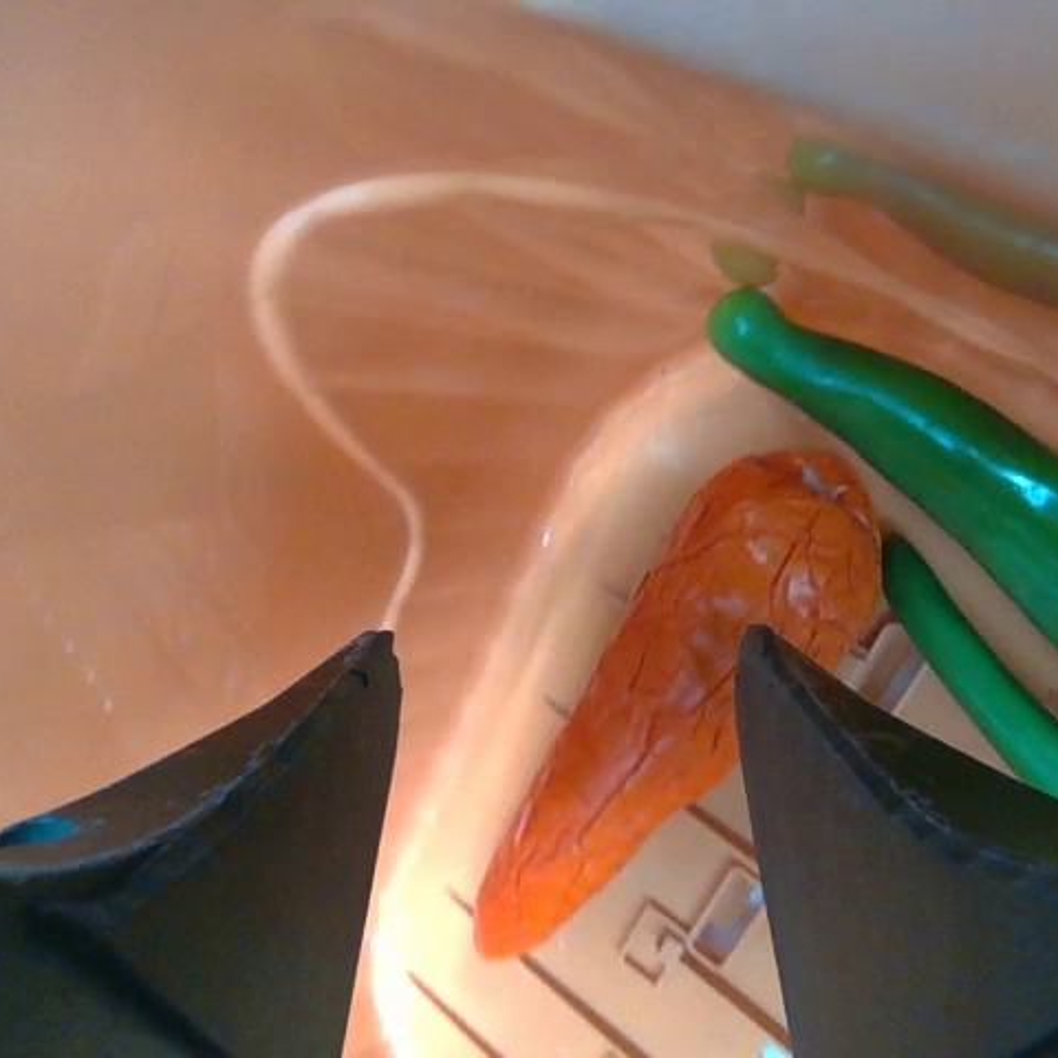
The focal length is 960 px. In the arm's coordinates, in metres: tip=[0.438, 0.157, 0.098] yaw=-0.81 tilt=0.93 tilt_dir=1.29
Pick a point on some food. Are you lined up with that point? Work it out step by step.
Food: pixel (770, 552)
Where the gripper would land if lowered straight down: (664, 617)
Error right in the picture ≈ 0.019 m
Error up in the picture ≈ 0.013 m
Picture right, in the arm's axes = (cos(yaw), sin(yaw)) = (cos(-0.81), sin(-0.81)) = (0.689, -0.724)
Picture up, in the arm's axes = (-sin(yaw), cos(yaw)) = (0.724, 0.689)
Move = error right × picture right + error up × picture up = 0.019 × (0.689, -0.724) + 0.013 × (0.724, 0.689) = (0.023, -0.005) m
Goal = tip + move = (0.438, 0.157) + (0.023, -0.005) = (0.461, 0.152) m
Distance to move = √(0.023² + (-0.005)²) = 0.024 m
Lined up (within 0.02 m)? 0.024 ≥ 0.02, so no
